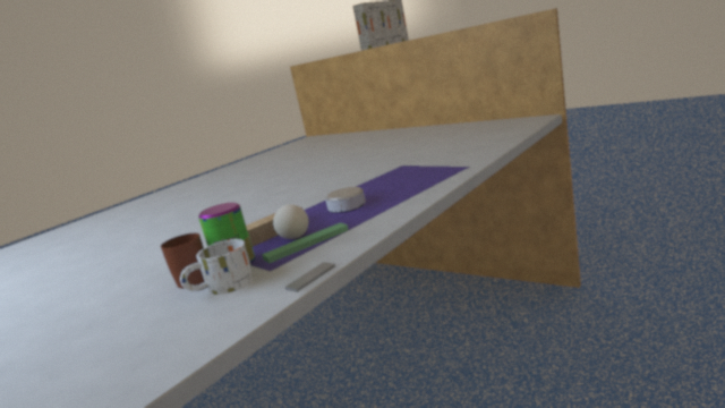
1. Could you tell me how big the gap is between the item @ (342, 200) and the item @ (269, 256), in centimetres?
9.3 cm
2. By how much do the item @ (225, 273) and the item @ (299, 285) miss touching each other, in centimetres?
8.5 cm
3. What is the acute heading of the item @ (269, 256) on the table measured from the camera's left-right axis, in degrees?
34°
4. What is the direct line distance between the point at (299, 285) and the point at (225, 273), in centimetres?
12.4 cm
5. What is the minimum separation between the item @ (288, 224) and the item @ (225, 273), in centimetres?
11.6 cm
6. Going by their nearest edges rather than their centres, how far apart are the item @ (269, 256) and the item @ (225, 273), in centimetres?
4.1 cm
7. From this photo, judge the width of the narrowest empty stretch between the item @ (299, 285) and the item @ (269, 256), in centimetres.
10.2 cm
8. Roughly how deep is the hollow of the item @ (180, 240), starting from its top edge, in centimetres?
7.3 cm
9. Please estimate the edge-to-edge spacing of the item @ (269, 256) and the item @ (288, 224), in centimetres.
1.8 cm
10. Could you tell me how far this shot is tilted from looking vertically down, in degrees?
74°
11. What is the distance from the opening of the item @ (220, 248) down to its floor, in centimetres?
5.6 cm
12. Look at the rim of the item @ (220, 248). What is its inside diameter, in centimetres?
7.1 cm
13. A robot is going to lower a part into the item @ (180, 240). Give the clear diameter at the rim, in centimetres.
6.4 cm
